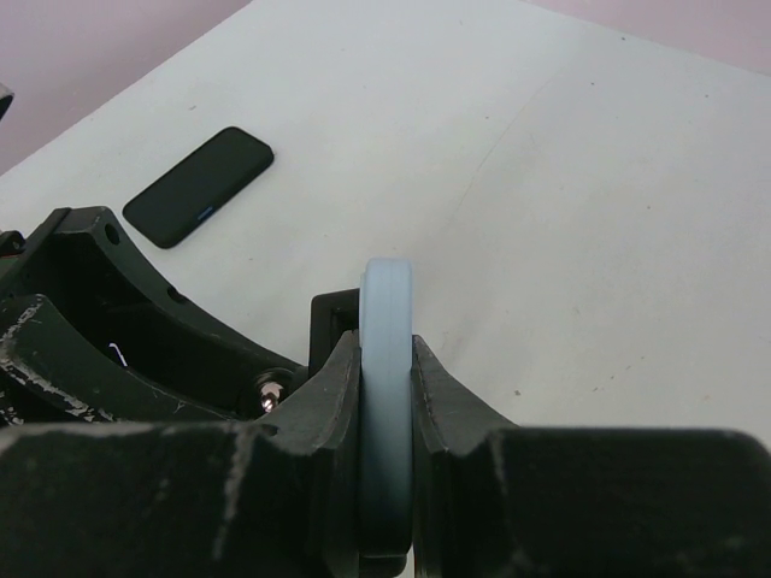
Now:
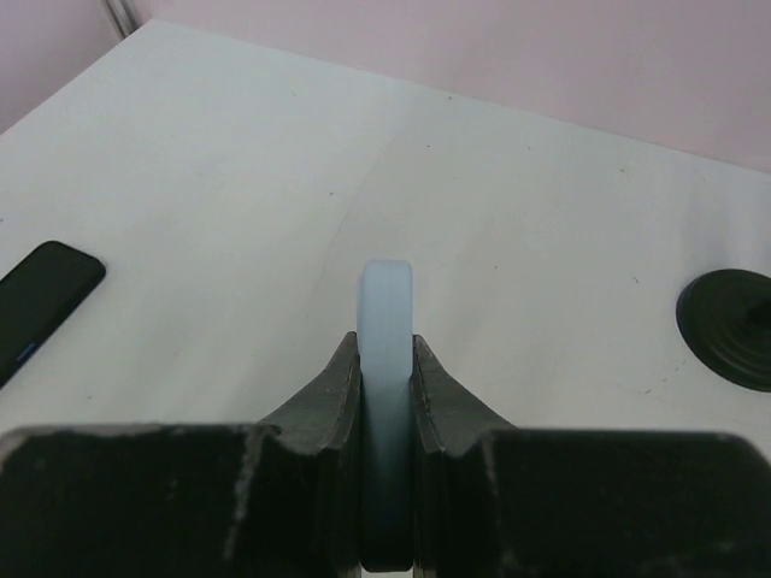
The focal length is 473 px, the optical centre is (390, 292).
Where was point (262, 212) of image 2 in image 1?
[417, 126]
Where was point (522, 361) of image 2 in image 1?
[660, 301]
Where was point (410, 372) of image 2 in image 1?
on the gripper
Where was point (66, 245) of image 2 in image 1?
[244, 131]
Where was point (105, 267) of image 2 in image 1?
[274, 155]
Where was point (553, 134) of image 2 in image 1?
[736, 85]
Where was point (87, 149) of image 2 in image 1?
[268, 55]
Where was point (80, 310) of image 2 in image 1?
[249, 187]
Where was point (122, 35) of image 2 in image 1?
out of view
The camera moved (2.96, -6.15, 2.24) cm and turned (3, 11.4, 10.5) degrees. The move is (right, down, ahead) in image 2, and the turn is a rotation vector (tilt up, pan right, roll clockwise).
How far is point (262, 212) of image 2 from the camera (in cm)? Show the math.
In image 1: (417, 126)
Lens distortion: small
Without the rotation = (417, 126) rotated by (-3, -11.4, -10.5) degrees = (295, 158)
Disparity in y = 158 - 212 = -54 px
Pixels from centre = 158 - 292 = -134 px
Depth = (focal length * move down - pixels from centre * move ahead) / disparity = (473 * (-6.15) - (-134) * 2.24) / (-54) = (-2908.95 - (-300.16)) / (-54) = -2608.79 / (-54) = 48.3 cm
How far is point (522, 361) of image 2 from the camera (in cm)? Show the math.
In image 1: (660, 301)
Lens distortion: small
Without the rotation = (660, 301) rotated by (-3, -11.4, -10.5) degrees = (547, 287)
Disparity in y = 287 - 361 = -74 px
Pixels from centre = 287 - 292 = -5 px
Depth = (focal length * move down - pixels from centre * move ahead) / disparity = (473 * (-6.15) - (-5) * 2.24) / (-74) = (-2908.95 - (-11.2)) / (-74) = -2897.75 / (-74) = 39.2 cm
